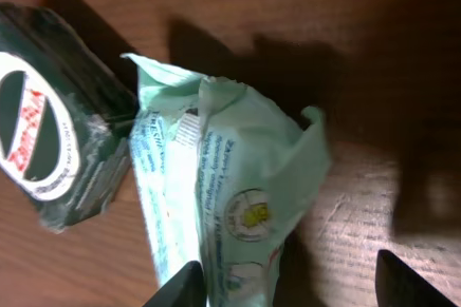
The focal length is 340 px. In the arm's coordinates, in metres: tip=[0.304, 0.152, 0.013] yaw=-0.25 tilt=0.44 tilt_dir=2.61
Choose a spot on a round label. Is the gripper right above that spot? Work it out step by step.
Round label: pixel (13, 145)
Going straight down, the gripper lands at: (280, 286)
Error right in the image ≈ -0.113 m
Error up in the image ≈ 0.028 m
Image right, in the arm's axes = (cos(yaw), sin(yaw)) = (cos(-0.25), sin(-0.25)) = (0.969, -0.247)
Image up, in the arm's axes = (-sin(yaw), cos(yaw)) = (0.247, 0.969)
Move = error right · image right + error up · image up = -0.113 · (0.969, -0.247) + 0.028 · (0.247, 0.969) = (-0.103, 0.055) m
New position = tip + move = (0.304, 0.152) + (-0.103, 0.055) = (0.201, 0.207) m
Distance to move = √((-0.103)² + 0.055²) = 0.117 m
Lined up (within 0.02 m)? 0.117 ≥ 0.02, so no
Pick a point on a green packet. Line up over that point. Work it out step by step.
Green packet: pixel (232, 167)
Going straight down, the gripper lands at: (280, 286)
Error right in the image ≈ -0.008 m
Error up in the image ≈ 0.037 m
Image right, in the arm's axes = (cos(yaw), sin(yaw)) = (cos(-0.25), sin(-0.25)) = (0.969, -0.247)
Image up, in the arm's axes = (-sin(yaw), cos(yaw)) = (0.247, 0.969)
Move = error right · image right + error up · image up = -0.008 · (0.969, -0.247) + 0.037 · (0.247, 0.969) = (0.001, 0.038) m
New position = tip + move = (0.304, 0.152) + (0.001, 0.038) = (0.305, 0.190) m
Distance to move = √(0.001² + 0.038²) = 0.038 m
Lined up already (within 0.02 m)? 0.038 ≥ 0.02, so no
